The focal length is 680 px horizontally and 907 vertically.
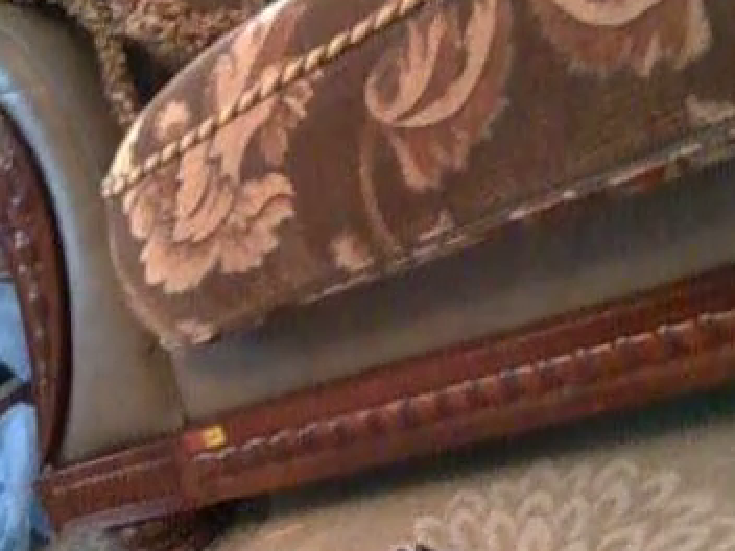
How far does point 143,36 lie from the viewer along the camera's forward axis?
0.774m

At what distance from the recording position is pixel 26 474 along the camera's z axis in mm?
1122

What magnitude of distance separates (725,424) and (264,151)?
53.8 centimetres

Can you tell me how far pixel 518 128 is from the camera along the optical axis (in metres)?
0.575

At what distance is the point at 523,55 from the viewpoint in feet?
1.860

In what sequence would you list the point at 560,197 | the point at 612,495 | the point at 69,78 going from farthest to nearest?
the point at 69,78 → the point at 612,495 → the point at 560,197

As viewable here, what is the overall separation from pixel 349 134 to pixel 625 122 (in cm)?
23.3

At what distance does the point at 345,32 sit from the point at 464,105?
0.120 m

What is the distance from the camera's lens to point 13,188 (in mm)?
802

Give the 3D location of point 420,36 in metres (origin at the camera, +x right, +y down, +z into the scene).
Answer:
(0.045, -0.151, 0.594)

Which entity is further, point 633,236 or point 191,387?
point 191,387

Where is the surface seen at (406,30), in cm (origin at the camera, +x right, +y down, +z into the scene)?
(3.3, -15.6, 59.8)

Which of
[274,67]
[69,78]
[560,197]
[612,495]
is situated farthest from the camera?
[69,78]

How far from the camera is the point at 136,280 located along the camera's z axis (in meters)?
0.718

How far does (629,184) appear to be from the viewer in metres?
0.567

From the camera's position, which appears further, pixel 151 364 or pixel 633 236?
pixel 151 364

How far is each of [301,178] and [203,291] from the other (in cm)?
14.0

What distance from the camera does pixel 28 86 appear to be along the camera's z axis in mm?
782

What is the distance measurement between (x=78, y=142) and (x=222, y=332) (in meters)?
0.253

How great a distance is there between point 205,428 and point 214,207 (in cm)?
25.9

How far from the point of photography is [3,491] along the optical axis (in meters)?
1.125

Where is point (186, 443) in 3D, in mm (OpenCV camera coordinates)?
(-228, 160, 847)

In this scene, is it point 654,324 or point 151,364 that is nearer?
point 654,324
